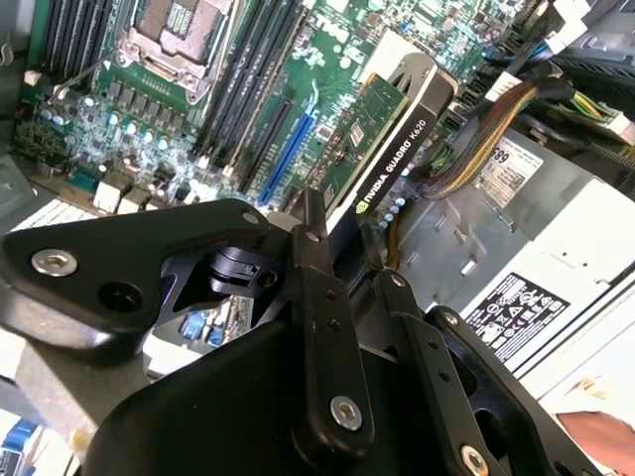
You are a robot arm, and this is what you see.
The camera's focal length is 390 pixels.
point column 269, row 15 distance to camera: 0.28 metres
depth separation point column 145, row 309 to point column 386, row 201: 0.29 metres
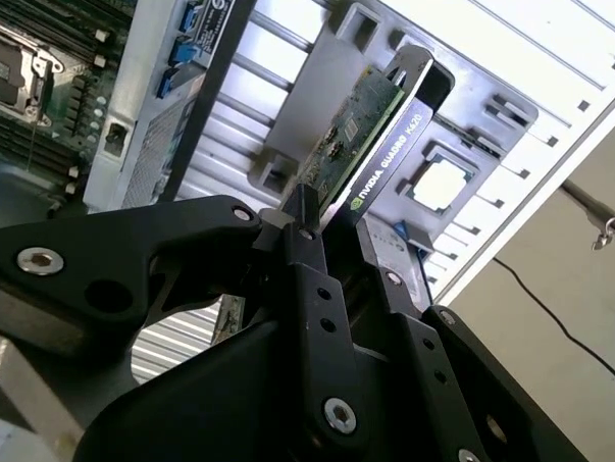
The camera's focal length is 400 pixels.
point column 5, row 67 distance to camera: 0.36 metres
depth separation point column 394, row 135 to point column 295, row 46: 0.23 metres
